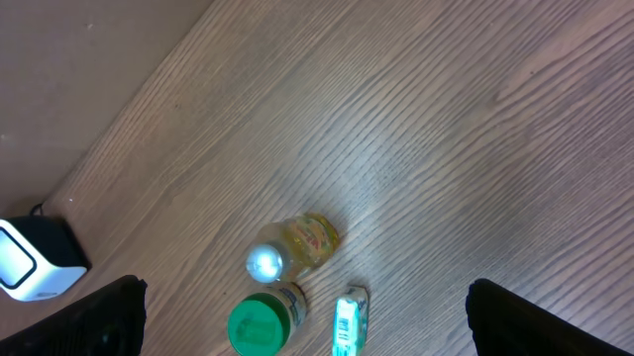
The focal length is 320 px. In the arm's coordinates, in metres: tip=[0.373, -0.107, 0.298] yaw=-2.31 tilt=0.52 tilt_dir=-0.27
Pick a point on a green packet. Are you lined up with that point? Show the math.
Green packet: at (351, 311)
Going straight down, the gripper lands at: (379, 214)
Gap right in the image: about -0.026 m
Gap up in the image: about -0.102 m
Image right, in the arm's axes = (cos(yaw), sin(yaw)) = (cos(-2.31), sin(-2.31)) = (-0.674, -0.739)
Image up, in the arm's axes = (-sin(yaw), cos(yaw)) = (0.739, -0.674)
Move = gap right * image right + gap up * image up = -0.026 * (-0.674, -0.739) + (-0.102) * (0.739, -0.674) = (-0.058, 0.088) m
Target = tip + move = (0.373, -0.107) + (-0.058, 0.088) = (0.315, -0.019) m
Length of the move = sqrt((-0.058)^2 + 0.088^2) = 0.105 m
Lined up (within 0.02 m)? 0.105 >= 0.02, so no
